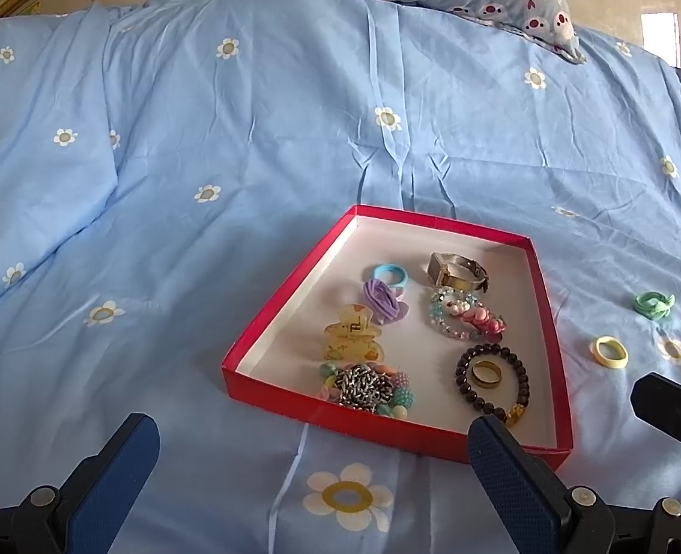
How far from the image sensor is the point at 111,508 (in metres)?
0.060

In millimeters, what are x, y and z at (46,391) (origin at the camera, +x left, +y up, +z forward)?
(257, -95, 238)

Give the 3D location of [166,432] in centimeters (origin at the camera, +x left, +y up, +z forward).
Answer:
(11.3, -10.0, 20.6)

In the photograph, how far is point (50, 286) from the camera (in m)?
0.389

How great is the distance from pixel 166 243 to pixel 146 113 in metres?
0.360

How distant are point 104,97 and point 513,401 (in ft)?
2.871

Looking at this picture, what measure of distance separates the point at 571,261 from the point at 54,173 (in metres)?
0.822

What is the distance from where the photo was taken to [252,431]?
206 millimetres

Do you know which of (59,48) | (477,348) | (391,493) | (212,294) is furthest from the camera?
(59,48)

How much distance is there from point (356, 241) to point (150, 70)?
592mm

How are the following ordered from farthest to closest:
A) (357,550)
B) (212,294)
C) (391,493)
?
1. (212,294)
2. (391,493)
3. (357,550)

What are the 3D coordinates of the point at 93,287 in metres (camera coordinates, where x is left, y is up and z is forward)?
(0.300, -0.006, 0.380)

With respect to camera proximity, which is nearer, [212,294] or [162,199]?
[212,294]

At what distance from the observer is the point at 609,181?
20.74 inches

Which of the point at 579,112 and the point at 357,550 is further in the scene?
the point at 579,112

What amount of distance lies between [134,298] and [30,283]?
221mm

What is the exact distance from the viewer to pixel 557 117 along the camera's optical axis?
0.563 m

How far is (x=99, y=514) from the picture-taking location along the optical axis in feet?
0.181

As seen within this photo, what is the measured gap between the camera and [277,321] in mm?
271

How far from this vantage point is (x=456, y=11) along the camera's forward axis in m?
0.573

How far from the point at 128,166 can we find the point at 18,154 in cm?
23.6

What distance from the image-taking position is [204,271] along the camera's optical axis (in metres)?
0.396

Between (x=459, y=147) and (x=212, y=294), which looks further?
(x=459, y=147)
